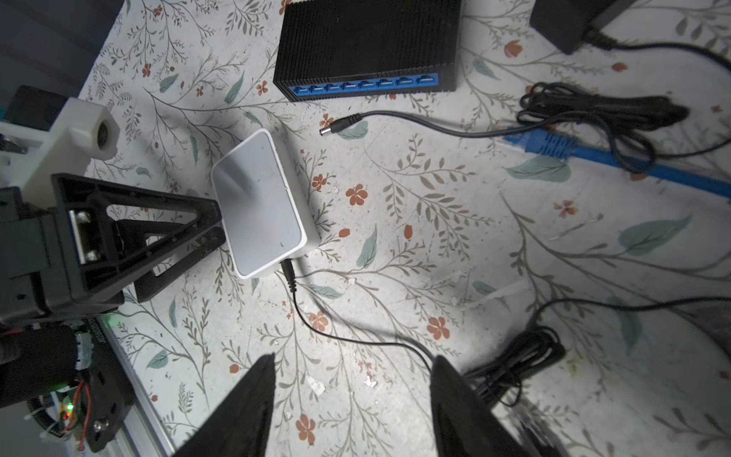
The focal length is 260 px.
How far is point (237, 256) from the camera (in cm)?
21.1
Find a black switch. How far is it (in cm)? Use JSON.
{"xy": [368, 42], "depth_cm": 18.3}
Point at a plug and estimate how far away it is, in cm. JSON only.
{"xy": [288, 267], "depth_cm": 19.9}
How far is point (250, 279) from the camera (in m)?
0.228
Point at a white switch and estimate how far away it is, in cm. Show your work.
Location: (261, 206)
Endpoints: (244, 139), (279, 263)
Apparent span = √((279 - 244)² + (263 - 139)²) = 129 px
True span ≈ 10.6 cm
Distance = focal length × true span / apparent span = 260 × 10.6 / 129 = 21.4 cm
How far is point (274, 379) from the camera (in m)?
0.095
